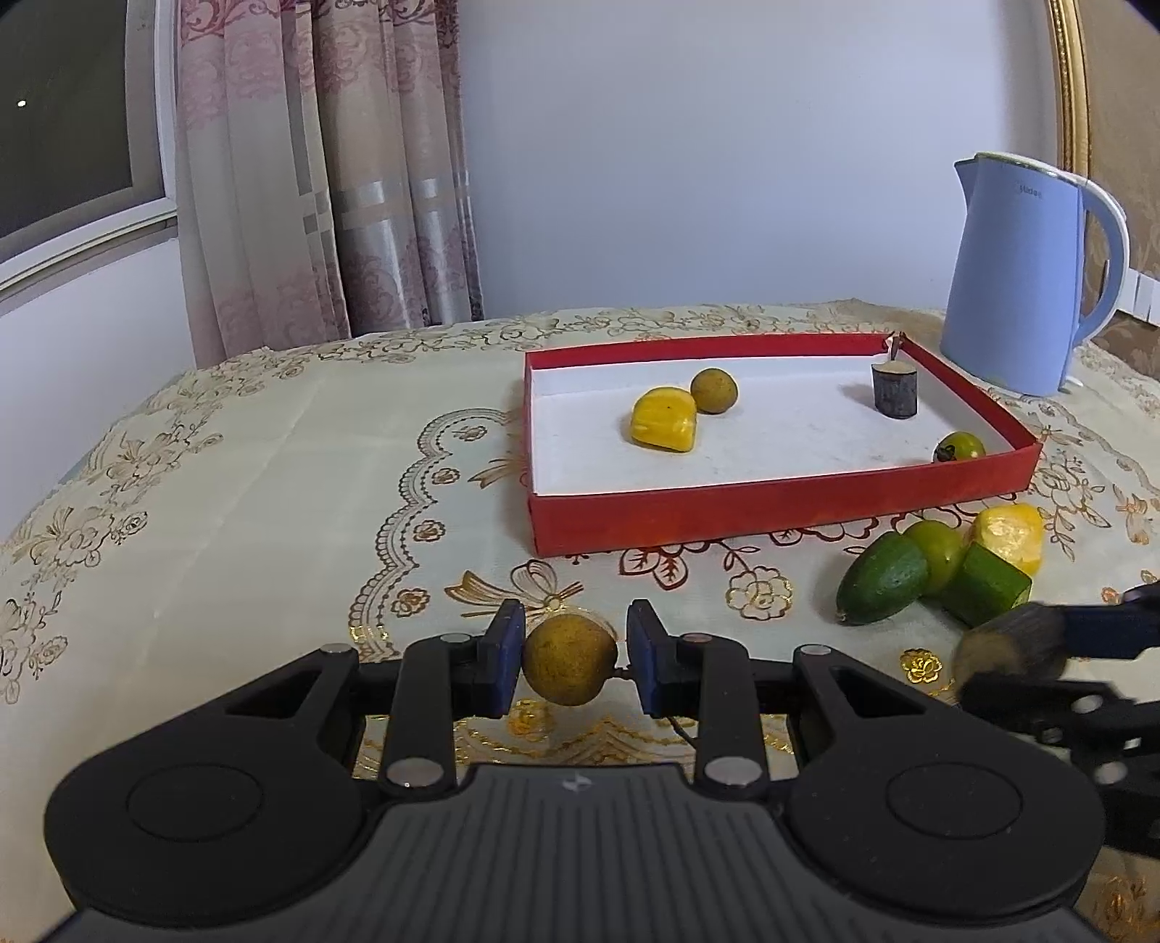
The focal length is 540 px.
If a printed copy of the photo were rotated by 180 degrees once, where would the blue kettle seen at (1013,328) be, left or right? left
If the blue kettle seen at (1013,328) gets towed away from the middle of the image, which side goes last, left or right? left
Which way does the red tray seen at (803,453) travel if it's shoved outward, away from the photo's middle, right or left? right
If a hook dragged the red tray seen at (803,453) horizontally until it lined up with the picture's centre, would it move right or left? left
